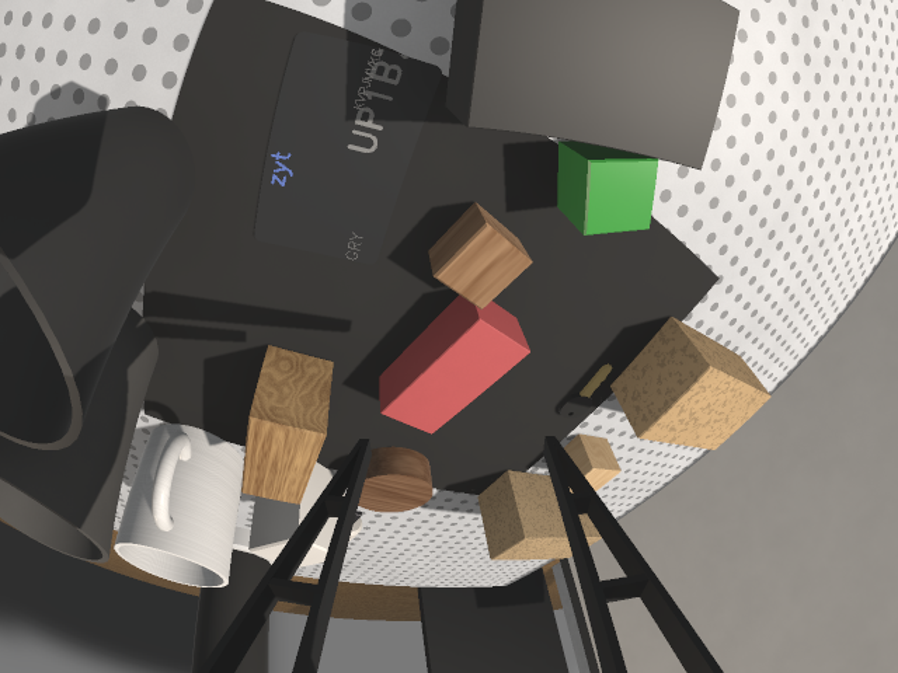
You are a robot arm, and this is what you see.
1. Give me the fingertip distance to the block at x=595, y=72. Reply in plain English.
Straight-line range from the fingertips to the block at x=595, y=72: 12 cm.
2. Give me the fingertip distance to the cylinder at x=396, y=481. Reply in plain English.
Straight-line range from the fingertips to the cylinder at x=396, y=481: 14 cm.
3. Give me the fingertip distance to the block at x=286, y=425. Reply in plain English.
Straight-line range from the fingertips to the block at x=286, y=425: 8 cm.
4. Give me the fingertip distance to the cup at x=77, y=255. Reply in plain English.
Straight-line range from the fingertips to the cup at x=77, y=255: 12 cm.
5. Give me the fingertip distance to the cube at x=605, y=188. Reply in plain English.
Straight-line range from the fingertips to the cube at x=605, y=188: 10 cm.
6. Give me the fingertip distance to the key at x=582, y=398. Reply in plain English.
Straight-line range from the fingertips to the key at x=582, y=398: 15 cm.
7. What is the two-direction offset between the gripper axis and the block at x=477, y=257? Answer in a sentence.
The sideways and vertical offset from the gripper's axis to the block at x=477, y=257 is 1 cm right and 5 cm up.
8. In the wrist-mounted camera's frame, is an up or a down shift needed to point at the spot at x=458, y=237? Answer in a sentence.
The gripper, to aim squarely at the spot at x=458, y=237, must move in the image up.
